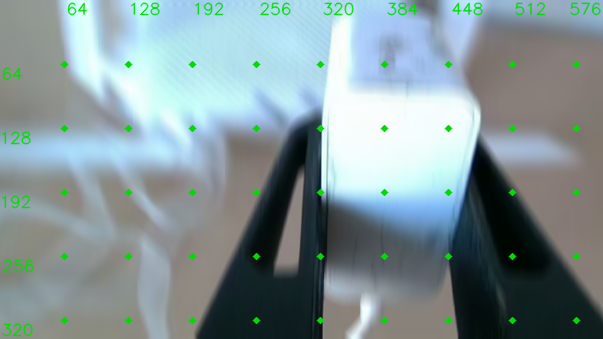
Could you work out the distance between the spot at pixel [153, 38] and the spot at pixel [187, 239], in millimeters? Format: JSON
{"estimate_mm": 137}

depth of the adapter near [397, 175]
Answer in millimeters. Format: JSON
{"estimate_mm": 94}

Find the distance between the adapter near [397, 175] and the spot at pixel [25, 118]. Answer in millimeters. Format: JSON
{"estimate_mm": 293}

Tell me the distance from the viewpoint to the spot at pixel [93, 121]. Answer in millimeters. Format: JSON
{"estimate_mm": 316}

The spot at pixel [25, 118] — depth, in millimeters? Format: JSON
{"estimate_mm": 311}

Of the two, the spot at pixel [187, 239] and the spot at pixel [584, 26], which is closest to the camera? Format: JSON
{"estimate": "spot at pixel [187, 239]"}

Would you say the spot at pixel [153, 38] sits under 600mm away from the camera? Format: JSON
{"estimate": true}

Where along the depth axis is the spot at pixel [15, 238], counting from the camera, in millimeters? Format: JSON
{"estimate_mm": 290}

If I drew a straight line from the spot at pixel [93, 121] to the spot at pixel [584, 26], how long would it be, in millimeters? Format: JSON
{"estimate_mm": 472}

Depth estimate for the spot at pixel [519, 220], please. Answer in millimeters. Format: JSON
{"estimate_mm": 88}

